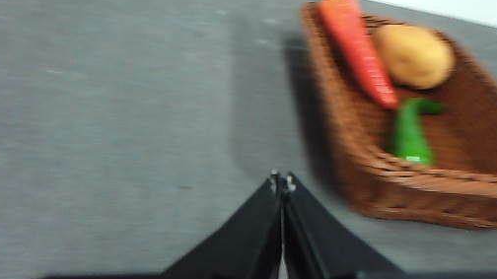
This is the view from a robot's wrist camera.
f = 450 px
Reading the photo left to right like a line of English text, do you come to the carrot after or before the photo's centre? after
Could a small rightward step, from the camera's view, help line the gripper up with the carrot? yes
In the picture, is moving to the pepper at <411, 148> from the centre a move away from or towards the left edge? away from
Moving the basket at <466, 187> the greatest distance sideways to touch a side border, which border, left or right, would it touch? left
